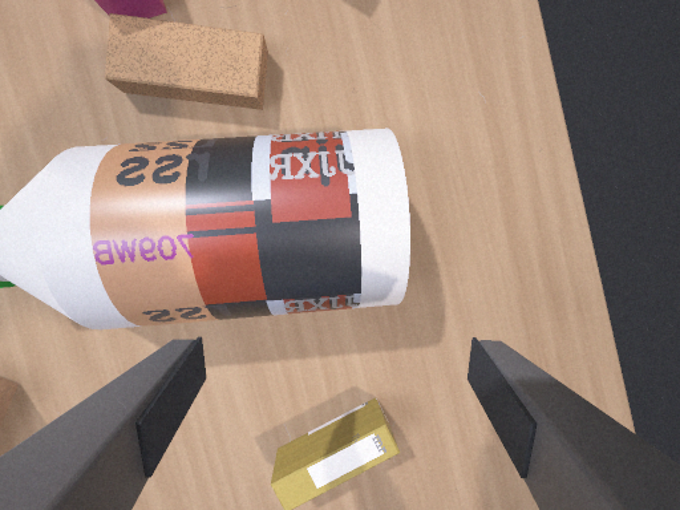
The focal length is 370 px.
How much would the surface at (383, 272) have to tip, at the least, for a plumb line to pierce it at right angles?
33°

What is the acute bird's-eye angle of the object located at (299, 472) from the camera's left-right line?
27°

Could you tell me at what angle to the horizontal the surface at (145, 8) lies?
90°

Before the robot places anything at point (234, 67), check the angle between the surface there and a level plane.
0°

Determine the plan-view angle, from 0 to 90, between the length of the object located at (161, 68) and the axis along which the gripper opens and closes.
5°

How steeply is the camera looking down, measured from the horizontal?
86°

